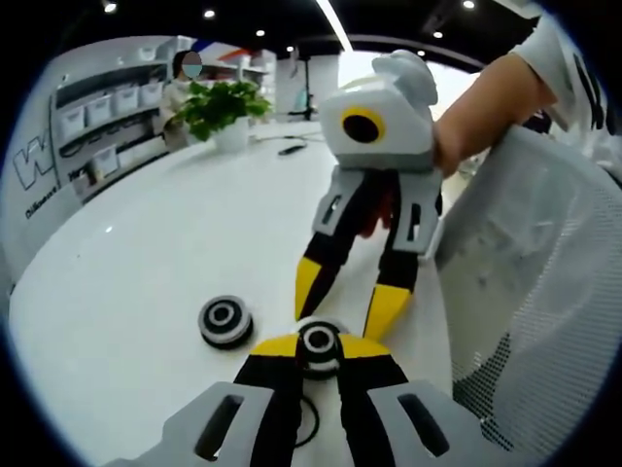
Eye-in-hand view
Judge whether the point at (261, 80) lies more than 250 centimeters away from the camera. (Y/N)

Y.

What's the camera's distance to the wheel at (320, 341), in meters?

0.128 meters.

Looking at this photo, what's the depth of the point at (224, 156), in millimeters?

632 millimeters.

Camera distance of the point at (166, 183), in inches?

18.0 inches.

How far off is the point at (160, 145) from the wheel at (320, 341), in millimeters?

2739 millimeters.

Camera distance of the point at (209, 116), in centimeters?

56.4 centimeters.

